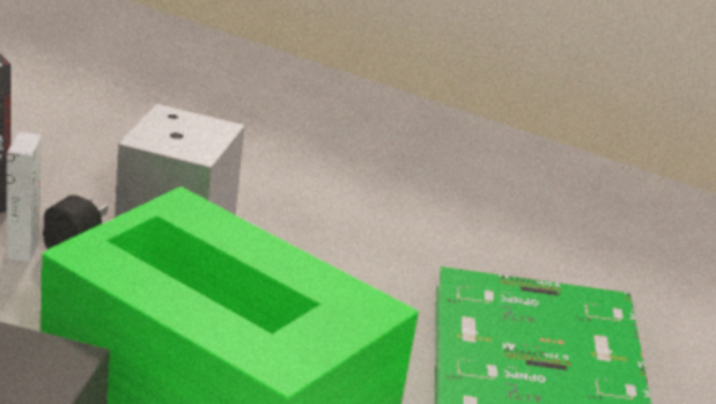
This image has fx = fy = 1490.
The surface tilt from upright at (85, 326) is 0°.
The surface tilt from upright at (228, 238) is 90°.
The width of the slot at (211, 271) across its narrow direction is 40 millimetres.
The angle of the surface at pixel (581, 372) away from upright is 90°.
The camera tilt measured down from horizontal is 29°.
